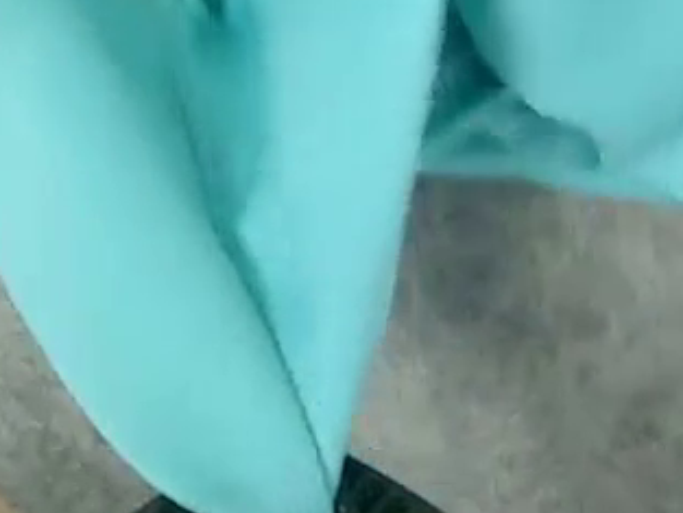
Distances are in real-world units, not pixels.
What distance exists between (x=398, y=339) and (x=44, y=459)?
91 millimetres

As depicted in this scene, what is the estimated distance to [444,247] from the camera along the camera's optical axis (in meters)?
0.241

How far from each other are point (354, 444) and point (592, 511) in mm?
68

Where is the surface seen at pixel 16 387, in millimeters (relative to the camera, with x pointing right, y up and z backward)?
(-78, -31, -237)

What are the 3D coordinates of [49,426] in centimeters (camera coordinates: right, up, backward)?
(-7.1, -4.1, -23.9)

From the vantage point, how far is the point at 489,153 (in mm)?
216

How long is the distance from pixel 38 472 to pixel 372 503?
0.143 metres

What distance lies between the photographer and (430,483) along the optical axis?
25.3 centimetres

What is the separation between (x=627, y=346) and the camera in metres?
0.251

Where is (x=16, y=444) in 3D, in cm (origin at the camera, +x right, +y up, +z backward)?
(-7.9, -4.5, -23.9)

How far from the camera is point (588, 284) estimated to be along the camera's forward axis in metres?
0.247

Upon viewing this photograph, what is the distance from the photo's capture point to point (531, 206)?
9.50 inches

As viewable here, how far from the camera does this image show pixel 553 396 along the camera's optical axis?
25.2 cm

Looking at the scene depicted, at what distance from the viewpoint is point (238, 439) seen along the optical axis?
118 mm

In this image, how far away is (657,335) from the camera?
0.825 feet
